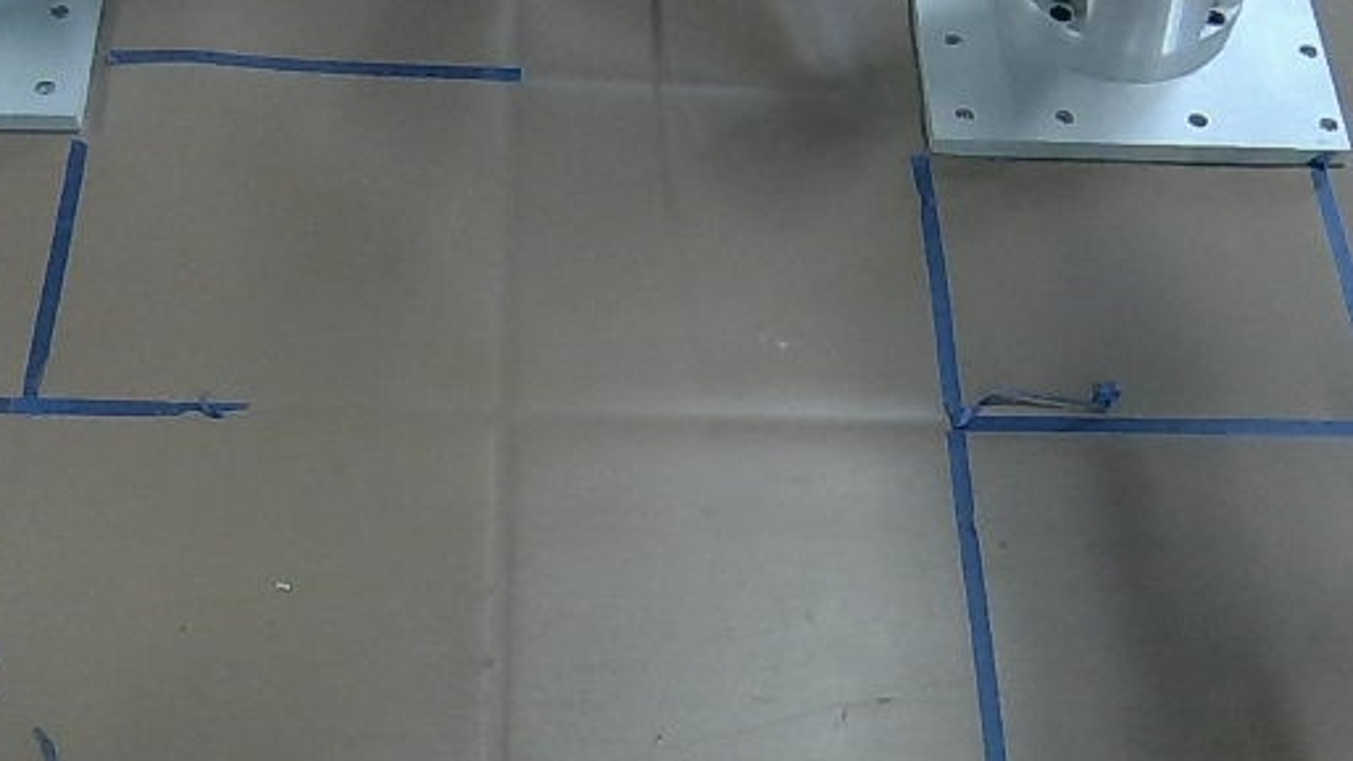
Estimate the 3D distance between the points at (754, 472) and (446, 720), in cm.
21.0
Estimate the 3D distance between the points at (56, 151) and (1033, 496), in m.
0.58
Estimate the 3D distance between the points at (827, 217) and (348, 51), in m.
0.31
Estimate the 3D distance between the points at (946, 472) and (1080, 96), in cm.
27.7
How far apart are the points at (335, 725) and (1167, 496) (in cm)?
44.7
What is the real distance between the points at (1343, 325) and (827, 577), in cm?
34.6
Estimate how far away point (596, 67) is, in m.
1.10
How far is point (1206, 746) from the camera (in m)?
0.90
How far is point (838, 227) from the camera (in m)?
1.05
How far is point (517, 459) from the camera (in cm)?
95.4
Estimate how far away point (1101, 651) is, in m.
0.92
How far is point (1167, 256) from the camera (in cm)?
104.9
